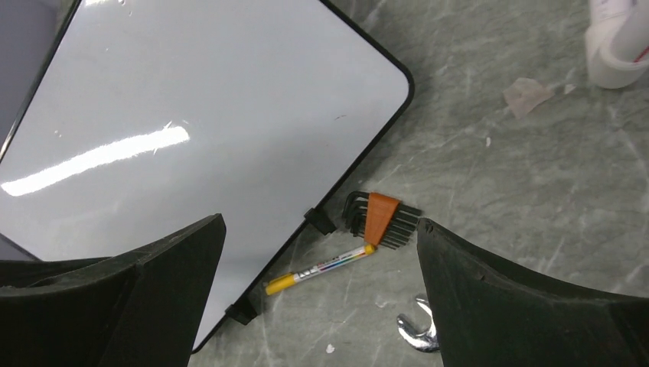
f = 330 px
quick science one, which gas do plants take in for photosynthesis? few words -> Carbon dioxide
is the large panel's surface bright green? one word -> No
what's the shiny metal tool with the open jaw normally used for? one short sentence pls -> It's a wrench, used for turning nuts and bolts.
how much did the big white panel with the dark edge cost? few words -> Can't tell from the photo.
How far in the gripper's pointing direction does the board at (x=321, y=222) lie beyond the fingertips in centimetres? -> 10.5 cm
